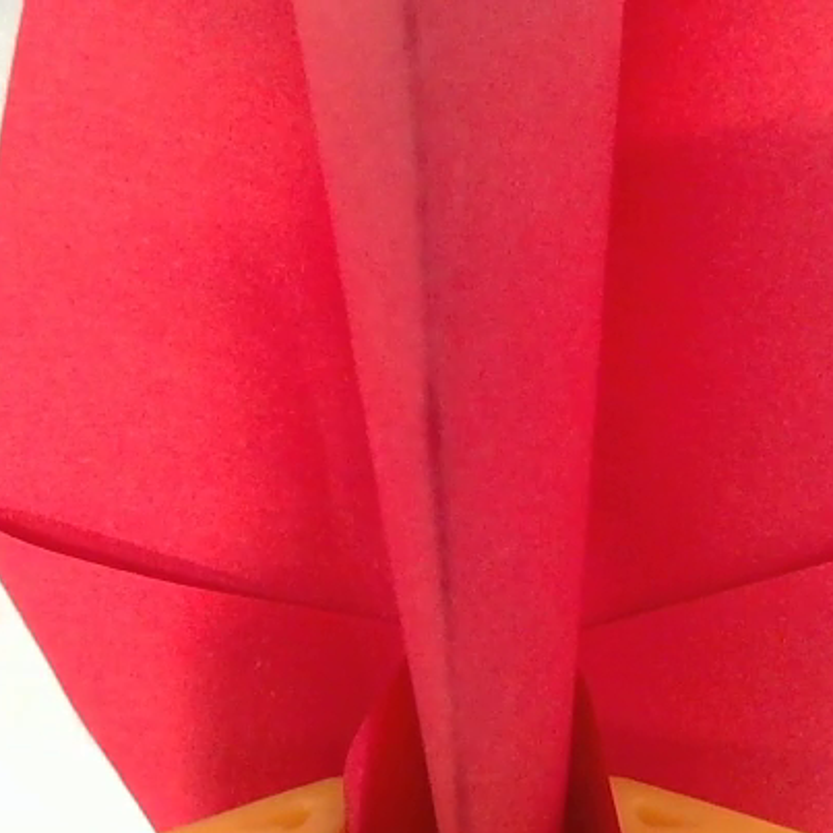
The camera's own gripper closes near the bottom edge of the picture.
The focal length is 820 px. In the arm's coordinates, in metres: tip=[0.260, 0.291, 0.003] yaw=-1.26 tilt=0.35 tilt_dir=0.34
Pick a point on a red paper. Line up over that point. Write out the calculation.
Red paper: pixel (701, 311)
Spot straight below the gripper: (475, 811)
Error right in the picture ~ 0.023 m
Error up in the picture ~ 0.056 m
Picture right, in the arm's axes = (cos(yaw), sin(yaw)) = (cos(-1.26), sin(-1.26)) = (0.306, -0.952)
Picture up, in the arm's axes = (-sin(yaw), cos(yaw)) = (0.952, 0.306)
Move = error right * picture right + error up * picture up = 0.023 * (0.306, -0.952) + 0.056 * (0.952, 0.306) = (0.060, -0.005) m
Goal = tip + move = (0.260, 0.291) + (0.060, -0.005) = (0.320, 0.286) m
Distance to move = sqrt(0.060**2 + (-0.005)**2) = 0.060 m
Already lined up (within 0.02 m)? 0.060 >= 0.02, so no
